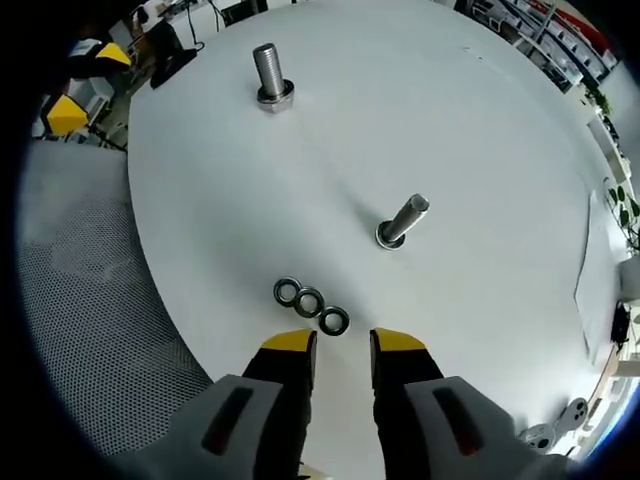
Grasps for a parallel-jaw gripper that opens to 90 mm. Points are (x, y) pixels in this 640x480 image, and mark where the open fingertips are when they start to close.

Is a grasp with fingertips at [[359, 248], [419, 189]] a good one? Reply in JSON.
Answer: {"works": true}

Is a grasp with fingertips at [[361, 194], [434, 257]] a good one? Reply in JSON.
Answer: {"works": true}

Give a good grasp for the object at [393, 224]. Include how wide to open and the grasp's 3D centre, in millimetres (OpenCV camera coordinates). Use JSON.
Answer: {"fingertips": [[380, 203], [420, 244]], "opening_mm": 31, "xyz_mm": [36, -8, 110]}

